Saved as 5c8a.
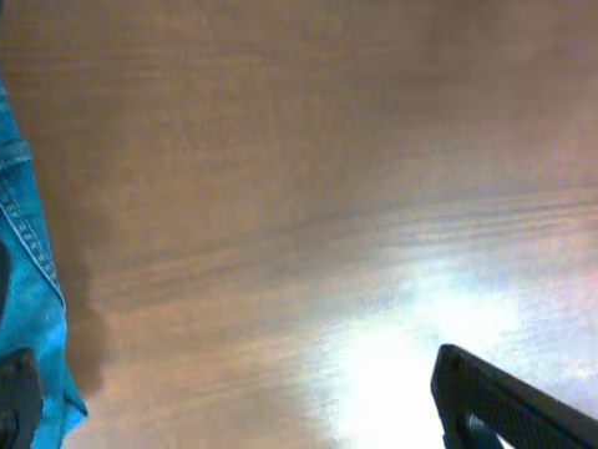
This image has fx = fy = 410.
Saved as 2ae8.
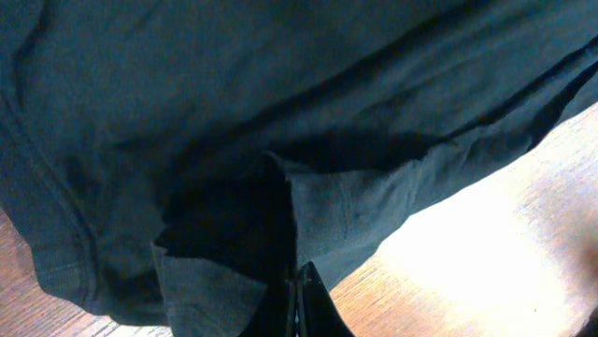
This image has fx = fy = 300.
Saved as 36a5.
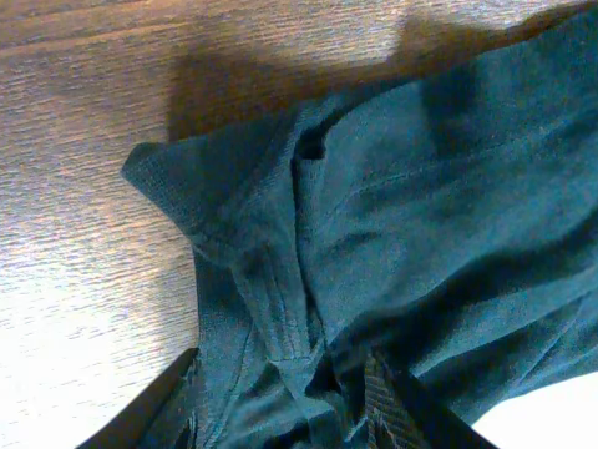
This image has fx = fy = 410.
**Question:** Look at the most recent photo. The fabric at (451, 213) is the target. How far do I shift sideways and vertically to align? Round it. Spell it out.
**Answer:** Six centimetres to the right, then one centimetre up.

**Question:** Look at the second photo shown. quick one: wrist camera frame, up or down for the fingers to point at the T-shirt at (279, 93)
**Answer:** Up.

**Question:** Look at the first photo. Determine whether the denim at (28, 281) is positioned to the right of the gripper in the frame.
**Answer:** No.

